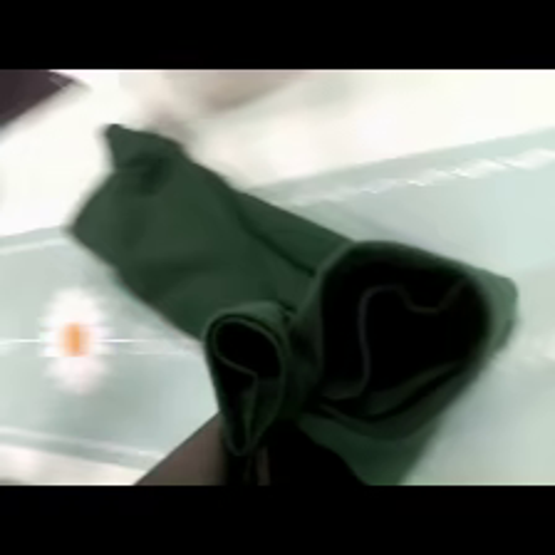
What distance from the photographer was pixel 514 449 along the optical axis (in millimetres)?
375

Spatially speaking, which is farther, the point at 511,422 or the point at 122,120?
the point at 122,120

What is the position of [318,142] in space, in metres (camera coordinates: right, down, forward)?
(0.063, -0.135, 0.461)

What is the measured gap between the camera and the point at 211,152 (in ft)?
1.73

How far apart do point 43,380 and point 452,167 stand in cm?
51.5

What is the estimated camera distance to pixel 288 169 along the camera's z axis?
0.48 m

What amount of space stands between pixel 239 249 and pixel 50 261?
0.980 feet

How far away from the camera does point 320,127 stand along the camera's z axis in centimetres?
46.0

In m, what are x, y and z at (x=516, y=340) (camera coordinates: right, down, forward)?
(0.181, 0.021, 0.374)

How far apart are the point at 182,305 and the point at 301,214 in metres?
0.13

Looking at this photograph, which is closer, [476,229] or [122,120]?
[476,229]

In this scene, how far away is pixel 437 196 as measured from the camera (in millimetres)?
407

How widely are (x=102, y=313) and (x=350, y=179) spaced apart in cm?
31.0

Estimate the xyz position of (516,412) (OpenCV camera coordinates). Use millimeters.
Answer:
(181, 69, 374)

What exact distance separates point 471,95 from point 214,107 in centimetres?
23.3

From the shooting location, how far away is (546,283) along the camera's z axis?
36.6 cm

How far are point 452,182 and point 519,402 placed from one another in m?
0.16

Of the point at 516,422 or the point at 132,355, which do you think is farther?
the point at 132,355

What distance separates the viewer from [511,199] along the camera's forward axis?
14.88 inches

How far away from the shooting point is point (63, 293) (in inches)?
25.91

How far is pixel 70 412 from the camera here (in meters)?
0.65
